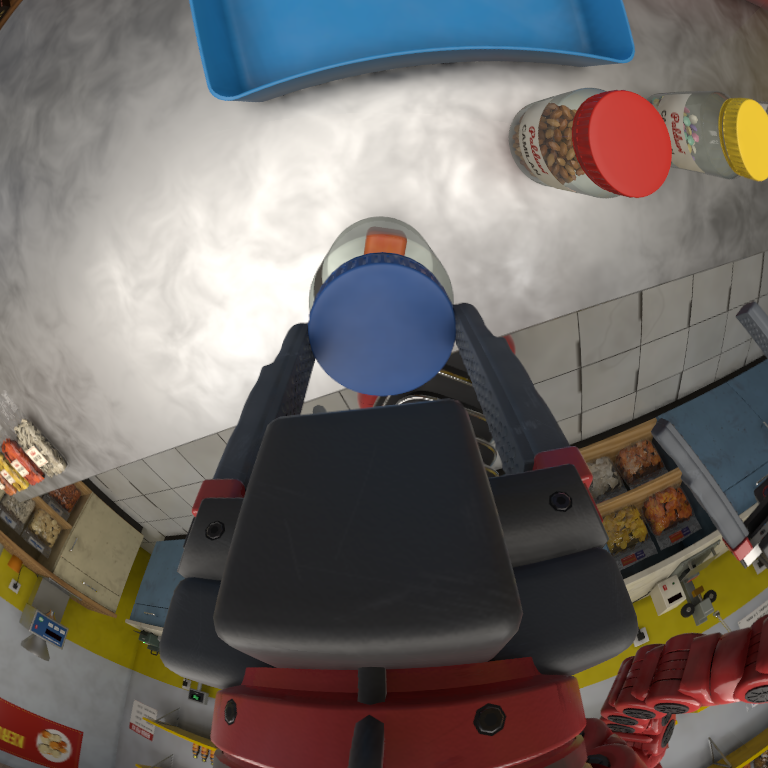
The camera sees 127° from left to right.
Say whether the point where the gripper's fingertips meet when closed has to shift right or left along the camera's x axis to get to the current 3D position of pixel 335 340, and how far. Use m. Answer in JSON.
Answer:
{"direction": "left", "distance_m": 0.021}

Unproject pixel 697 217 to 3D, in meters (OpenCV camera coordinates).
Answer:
(0.357, -0.190, 0.244)

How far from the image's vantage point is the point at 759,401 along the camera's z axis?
3.668 ft

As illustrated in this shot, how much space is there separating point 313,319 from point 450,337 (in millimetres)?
62

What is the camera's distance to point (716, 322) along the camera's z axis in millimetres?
1214

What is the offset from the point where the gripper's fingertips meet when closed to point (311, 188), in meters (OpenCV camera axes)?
(-0.060, -0.137, 0.088)

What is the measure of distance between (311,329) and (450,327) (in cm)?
6.3

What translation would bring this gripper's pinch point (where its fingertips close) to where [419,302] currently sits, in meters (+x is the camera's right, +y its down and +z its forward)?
(0.016, -0.008, -0.021)

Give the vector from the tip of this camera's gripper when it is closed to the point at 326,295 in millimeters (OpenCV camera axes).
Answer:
(-24, -10, -24)

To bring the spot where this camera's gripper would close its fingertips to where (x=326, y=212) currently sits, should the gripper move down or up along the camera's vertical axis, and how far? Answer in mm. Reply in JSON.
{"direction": "up", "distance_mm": 119}

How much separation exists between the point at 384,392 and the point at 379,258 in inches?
2.58

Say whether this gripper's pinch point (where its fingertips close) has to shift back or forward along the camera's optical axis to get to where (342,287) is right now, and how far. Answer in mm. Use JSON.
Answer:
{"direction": "back", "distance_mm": 25}

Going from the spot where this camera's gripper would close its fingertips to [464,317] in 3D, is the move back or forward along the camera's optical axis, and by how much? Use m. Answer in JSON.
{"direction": "back", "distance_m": 0.021}

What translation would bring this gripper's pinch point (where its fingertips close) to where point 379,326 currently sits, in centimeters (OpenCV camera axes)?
(-0.1, 0.2, -1.5)

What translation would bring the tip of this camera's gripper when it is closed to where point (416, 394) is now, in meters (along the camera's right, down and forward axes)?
(0.089, 0.056, 0.774)

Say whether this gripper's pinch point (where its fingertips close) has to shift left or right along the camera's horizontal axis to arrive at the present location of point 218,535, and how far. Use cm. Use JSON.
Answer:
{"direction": "left", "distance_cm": 3.2}

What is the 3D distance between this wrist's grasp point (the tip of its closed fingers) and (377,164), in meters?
0.172

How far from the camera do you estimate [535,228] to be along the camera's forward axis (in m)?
0.274

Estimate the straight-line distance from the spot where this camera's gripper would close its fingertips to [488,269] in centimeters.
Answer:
18.3

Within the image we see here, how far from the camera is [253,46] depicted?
170mm
